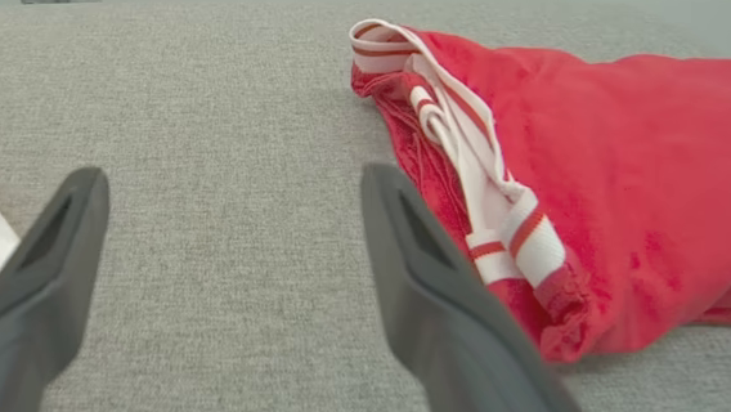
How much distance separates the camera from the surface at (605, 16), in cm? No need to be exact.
Close to 43 cm.
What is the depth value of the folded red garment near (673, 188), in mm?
It's 241 mm away.
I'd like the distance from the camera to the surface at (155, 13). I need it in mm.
Close to 357 mm.
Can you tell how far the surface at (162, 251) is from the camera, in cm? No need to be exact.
22 cm, roughly.
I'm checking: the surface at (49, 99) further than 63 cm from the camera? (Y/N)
N.
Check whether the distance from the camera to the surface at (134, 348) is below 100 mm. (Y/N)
N.
